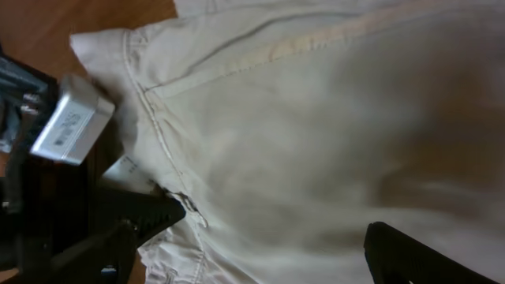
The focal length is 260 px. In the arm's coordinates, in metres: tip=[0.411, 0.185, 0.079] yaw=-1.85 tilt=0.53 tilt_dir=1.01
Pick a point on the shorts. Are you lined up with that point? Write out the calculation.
Shorts: at (316, 134)
Where the gripper would land: (312, 165)
Error right in the image ≈ 0.000 m
Error up in the image ≈ 0.020 m
Image right, in the arm's axes = (cos(yaw), sin(yaw)) = (cos(-1.85), sin(-1.85)) = (-0.276, -0.961)
Image up, in the arm's axes = (-sin(yaw), cos(yaw)) = (0.961, -0.276)
Move = error right · image right + error up · image up = 0.000 · (-0.276, -0.961) + 0.020 · (0.961, -0.276) = (0.019, -0.006) m
Target = tip + move = (0.411, 0.185) + (0.019, -0.006) = (0.430, 0.179) m
Distance to move = √(0.019² + (-0.006)²) = 0.01992 m
Lined up (within 0.02 m)? 0.01992 < 0.02, so yes
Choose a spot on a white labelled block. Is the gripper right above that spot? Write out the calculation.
White labelled block: at (71, 118)
Where the gripper would land: (312, 165)
Error right in the image ≈ -0.108 m
Error up in the image ≈ 0.032 m
Image right, in the arm's axes = (cos(yaw), sin(yaw)) = (cos(-1.85), sin(-1.85)) = (-0.276, -0.961)
Image up, in the arm's axes = (-sin(yaw), cos(yaw)) = (0.961, -0.276)
Move = error right · image right + error up · image up = -0.108 · (-0.276, -0.961) + 0.032 · (0.961, -0.276) = (0.061, 0.095) m
Target = tip + move = (0.411, 0.185) + (0.061, 0.095) = (0.472, 0.280) m
Distance to move = √(0.061² + 0.095²) = 0.113 m
Lined up (within 0.02 m)? 0.113 ≥ 0.02, so no
